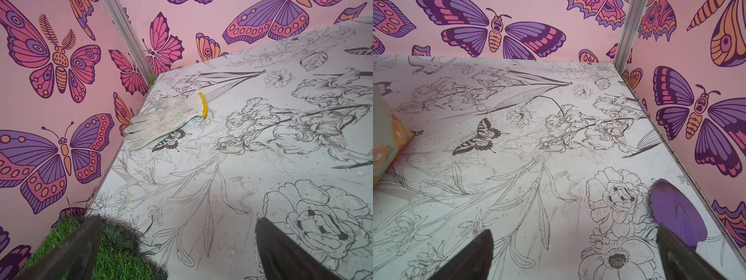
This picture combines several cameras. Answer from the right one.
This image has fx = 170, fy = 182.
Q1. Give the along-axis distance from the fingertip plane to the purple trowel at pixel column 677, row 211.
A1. It's 10.4cm.

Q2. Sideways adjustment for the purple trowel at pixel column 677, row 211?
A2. 14.6cm right.

